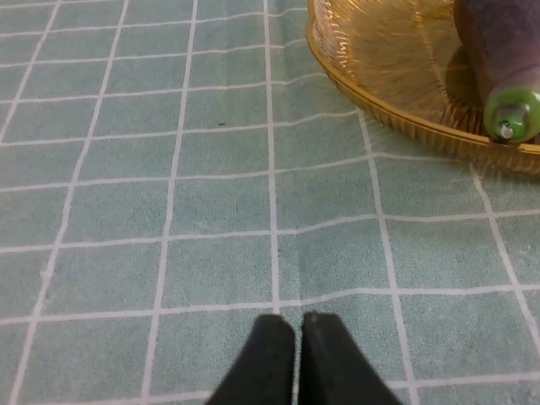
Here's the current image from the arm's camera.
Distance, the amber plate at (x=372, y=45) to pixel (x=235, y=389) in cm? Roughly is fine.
33 cm
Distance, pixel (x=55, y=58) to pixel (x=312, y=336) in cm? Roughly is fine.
36 cm
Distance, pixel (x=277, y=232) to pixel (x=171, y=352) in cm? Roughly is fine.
7 cm
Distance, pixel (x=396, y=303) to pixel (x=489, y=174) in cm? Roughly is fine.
9 cm
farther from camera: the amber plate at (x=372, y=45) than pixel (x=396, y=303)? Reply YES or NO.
YES
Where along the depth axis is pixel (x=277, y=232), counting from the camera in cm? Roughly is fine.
30 cm
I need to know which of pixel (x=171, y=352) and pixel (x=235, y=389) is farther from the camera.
pixel (x=171, y=352)
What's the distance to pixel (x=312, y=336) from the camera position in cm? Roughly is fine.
11 cm
